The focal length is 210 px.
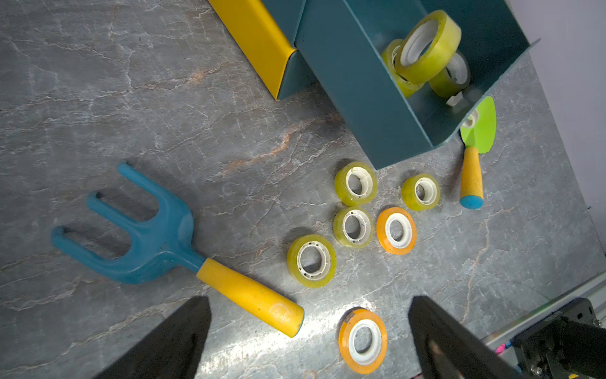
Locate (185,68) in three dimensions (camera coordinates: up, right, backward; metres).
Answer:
(0.119, -0.130, -0.229)

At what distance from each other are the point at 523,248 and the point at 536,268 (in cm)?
3.6

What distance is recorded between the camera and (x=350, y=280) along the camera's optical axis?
238mm

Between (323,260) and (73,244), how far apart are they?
20.5 centimetres

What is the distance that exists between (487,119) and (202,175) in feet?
1.447

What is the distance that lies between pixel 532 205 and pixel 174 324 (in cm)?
52.7

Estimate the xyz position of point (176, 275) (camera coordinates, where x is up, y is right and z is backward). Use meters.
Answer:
(-0.074, -0.115, -0.190)

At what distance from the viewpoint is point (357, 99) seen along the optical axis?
0.158 metres

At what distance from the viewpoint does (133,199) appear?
191 millimetres

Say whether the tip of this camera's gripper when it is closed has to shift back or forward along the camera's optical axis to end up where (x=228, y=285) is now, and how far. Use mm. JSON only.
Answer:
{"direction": "forward", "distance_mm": 88}

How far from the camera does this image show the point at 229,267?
8.02 inches

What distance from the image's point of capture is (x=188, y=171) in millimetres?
210

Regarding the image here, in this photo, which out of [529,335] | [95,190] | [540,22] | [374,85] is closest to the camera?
[374,85]

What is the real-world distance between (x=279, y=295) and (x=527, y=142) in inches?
20.49

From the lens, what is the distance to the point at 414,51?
17.7 cm

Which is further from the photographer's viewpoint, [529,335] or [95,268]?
[529,335]

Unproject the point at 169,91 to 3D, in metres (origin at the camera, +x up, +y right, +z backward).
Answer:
(0.092, -0.140, -0.219)

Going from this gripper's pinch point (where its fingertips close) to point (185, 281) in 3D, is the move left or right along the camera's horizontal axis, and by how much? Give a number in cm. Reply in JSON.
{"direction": "left", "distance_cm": 10.8}

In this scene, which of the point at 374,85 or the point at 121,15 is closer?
the point at 374,85

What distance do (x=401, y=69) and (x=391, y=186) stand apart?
139mm

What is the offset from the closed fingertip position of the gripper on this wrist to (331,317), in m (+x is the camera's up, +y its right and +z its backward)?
(-0.079, 0.027, -0.128)

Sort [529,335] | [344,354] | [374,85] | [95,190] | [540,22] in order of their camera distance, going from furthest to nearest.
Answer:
[540,22], [529,335], [344,354], [95,190], [374,85]

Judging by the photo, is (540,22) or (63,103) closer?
(63,103)

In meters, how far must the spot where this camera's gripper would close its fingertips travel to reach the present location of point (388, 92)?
0.126

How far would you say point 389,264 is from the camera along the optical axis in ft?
0.842

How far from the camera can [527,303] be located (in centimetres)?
31.5

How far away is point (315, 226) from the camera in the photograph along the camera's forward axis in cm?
23.8
